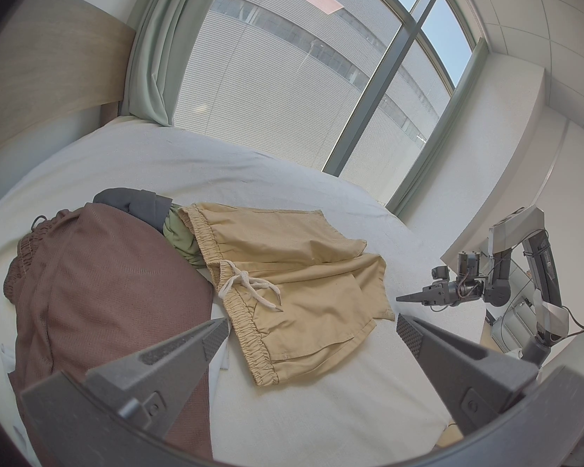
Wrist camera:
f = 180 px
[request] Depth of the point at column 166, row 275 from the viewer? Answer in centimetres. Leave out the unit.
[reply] 22.0
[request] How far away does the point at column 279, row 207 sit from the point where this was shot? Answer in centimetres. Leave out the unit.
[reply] 57.7
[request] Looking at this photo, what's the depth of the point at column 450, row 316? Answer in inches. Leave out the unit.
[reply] 18.3
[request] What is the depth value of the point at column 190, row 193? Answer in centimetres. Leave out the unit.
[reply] 42.8
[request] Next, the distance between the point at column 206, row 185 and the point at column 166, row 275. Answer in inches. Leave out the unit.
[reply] 13.5
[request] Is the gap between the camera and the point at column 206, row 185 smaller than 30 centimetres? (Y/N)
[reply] N
